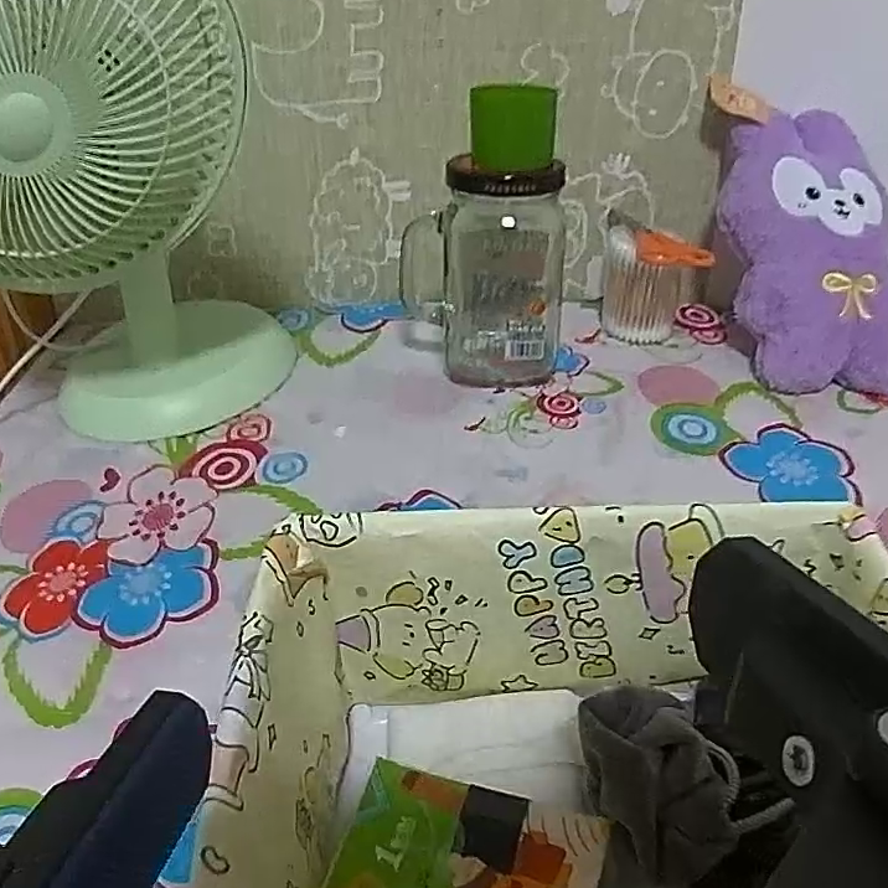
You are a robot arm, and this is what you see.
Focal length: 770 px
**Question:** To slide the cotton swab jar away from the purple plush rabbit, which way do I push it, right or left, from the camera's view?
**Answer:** left

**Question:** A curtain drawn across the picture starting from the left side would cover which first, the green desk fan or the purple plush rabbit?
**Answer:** the green desk fan

